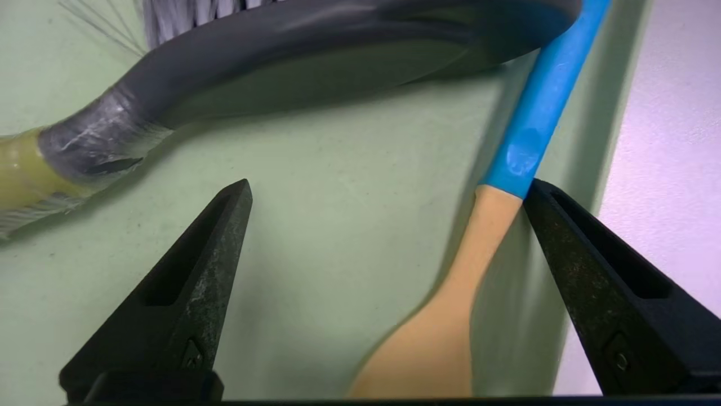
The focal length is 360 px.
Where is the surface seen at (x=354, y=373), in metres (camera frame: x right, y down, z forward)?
(-0.001, 0.061, 0.129)

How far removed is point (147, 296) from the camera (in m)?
0.07

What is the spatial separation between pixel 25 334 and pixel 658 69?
255mm

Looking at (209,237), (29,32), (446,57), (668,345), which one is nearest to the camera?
(668,345)

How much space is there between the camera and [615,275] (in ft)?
0.26

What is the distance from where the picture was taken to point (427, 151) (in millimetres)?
135

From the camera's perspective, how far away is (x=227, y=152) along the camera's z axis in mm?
136

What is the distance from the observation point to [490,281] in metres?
0.13

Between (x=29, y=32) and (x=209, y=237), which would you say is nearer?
(x=209, y=237)

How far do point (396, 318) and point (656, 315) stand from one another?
0.253 feet

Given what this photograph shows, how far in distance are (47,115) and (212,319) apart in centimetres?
11.4

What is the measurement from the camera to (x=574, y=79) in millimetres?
118

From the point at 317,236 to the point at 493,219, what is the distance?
61mm

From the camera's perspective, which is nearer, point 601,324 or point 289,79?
point 601,324

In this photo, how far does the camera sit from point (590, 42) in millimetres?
118

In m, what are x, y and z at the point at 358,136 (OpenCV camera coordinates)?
(0.001, -0.024, 0.136)

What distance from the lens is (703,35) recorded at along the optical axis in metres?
0.14

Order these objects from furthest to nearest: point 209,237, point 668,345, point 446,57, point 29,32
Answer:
point 29,32 → point 446,57 → point 209,237 → point 668,345

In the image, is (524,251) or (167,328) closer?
(167,328)

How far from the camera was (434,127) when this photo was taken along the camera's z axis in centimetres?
13.6

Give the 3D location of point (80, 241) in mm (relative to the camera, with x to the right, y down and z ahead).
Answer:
(-103, 15, 134)

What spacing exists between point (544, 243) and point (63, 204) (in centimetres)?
15.1

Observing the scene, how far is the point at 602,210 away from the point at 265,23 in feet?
0.43
